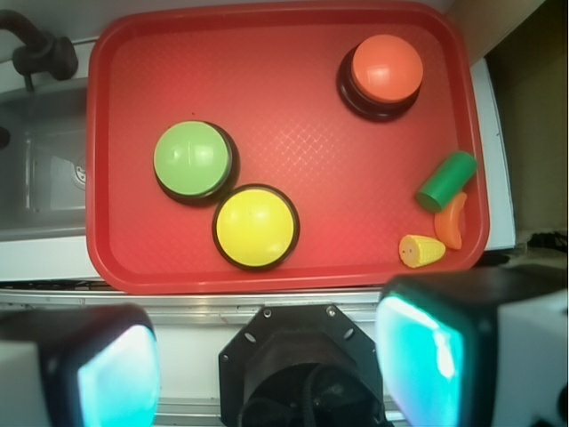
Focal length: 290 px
Prompt: Would pushing the green button seen at (193, 159) away from the green cylinder seen at (446, 181) send it rightward in this image?
Response: No.

Prompt: In image pixel coordinates, with x growing rightward, does the green cylinder seen at (446, 181) have a larger x value than the green button seen at (193, 159)?
Response: Yes.

